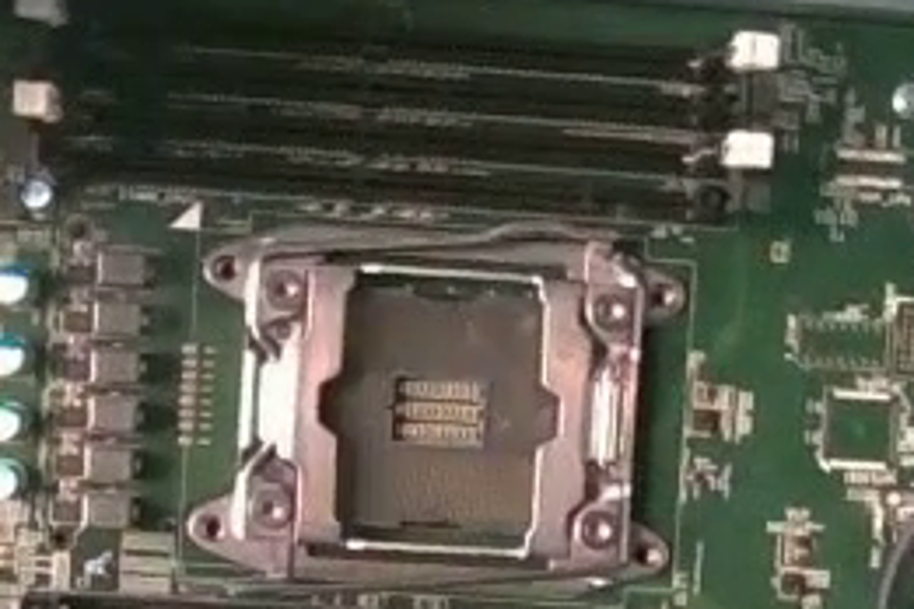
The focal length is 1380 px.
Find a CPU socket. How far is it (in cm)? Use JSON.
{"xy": [442, 386], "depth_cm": 29.7}
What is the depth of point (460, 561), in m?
0.297
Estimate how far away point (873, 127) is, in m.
0.301
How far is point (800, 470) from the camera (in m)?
0.301
